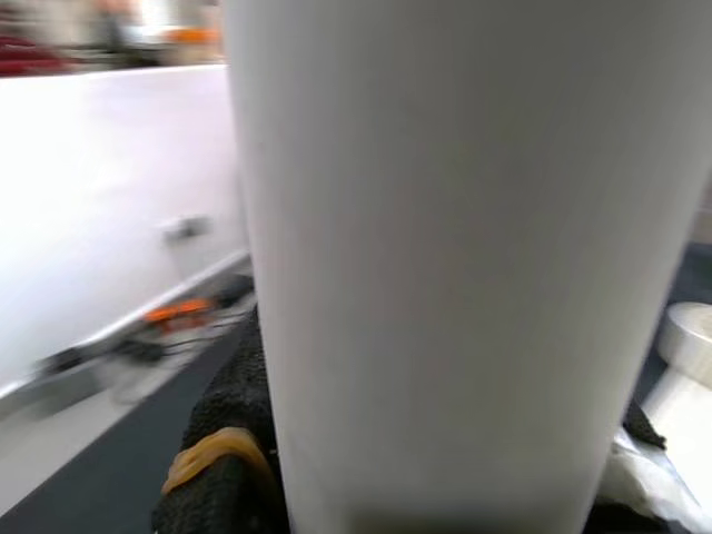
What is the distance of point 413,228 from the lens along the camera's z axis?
49mm

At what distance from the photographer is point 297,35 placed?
0.155 ft

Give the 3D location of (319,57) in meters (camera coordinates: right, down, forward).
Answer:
(-0.004, -0.021, 0.047)

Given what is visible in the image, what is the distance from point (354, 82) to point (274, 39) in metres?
0.011

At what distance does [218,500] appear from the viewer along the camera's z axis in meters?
0.061

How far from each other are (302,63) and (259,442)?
0.051m

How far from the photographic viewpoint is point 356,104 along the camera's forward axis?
0.047 m

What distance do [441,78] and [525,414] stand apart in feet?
0.138

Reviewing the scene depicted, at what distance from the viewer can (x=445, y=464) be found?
0.061m

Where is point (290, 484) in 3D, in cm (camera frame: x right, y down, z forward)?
(-1.0, 3.2, 6.4)

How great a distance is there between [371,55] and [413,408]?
0.042m

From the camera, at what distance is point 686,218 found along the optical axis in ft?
0.178

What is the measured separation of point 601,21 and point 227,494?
72 mm

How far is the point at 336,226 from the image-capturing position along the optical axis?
52 millimetres

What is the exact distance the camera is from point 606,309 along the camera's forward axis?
0.175 feet

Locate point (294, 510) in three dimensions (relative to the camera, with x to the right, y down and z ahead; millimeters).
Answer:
(-9, 36, 65)

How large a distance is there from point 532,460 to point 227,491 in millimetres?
42

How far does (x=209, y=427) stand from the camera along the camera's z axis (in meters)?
0.064
